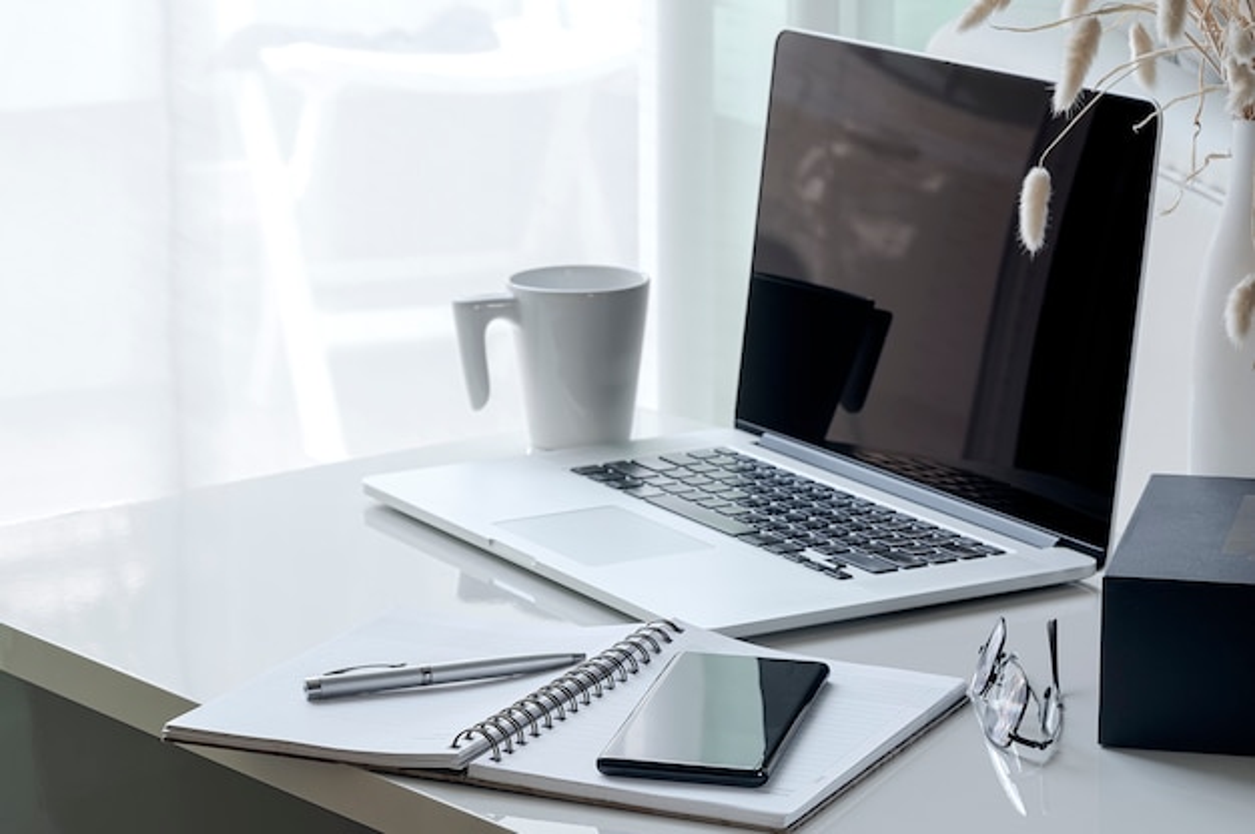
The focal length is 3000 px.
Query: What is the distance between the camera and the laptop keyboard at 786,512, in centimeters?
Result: About 165.7 centimeters
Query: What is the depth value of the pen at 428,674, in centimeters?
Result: About 138.7 centimeters
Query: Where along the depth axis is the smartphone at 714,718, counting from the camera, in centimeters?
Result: About 133.0 centimeters
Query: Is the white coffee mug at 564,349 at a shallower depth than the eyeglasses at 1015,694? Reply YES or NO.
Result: NO
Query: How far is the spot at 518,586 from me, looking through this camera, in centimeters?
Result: About 156.5 centimeters
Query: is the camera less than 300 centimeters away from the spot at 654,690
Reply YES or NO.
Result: YES
